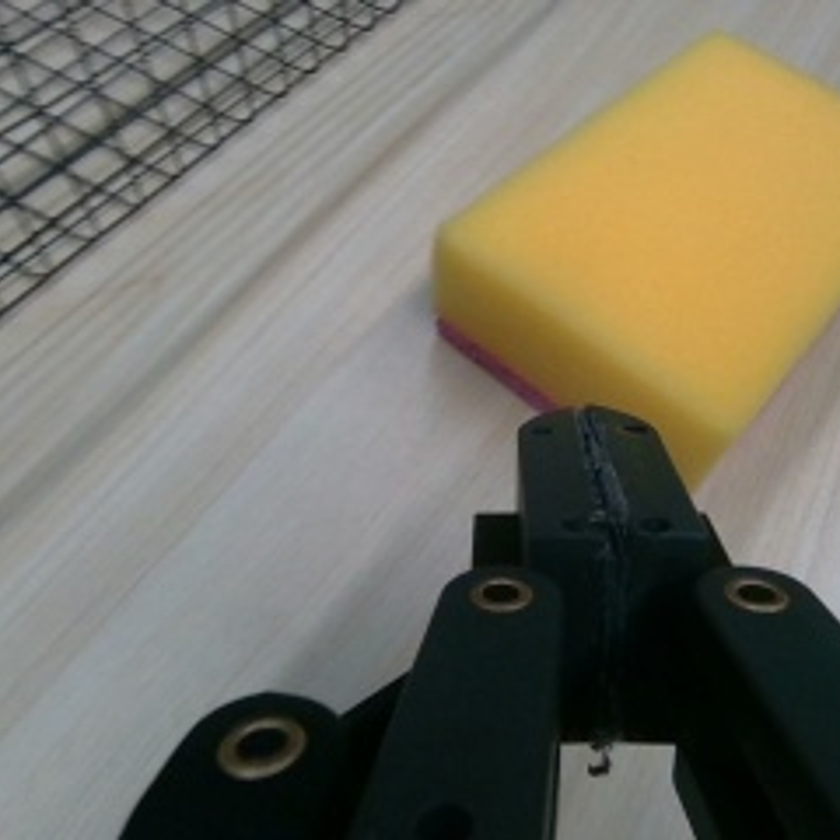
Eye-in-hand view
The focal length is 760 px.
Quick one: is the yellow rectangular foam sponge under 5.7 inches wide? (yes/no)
yes
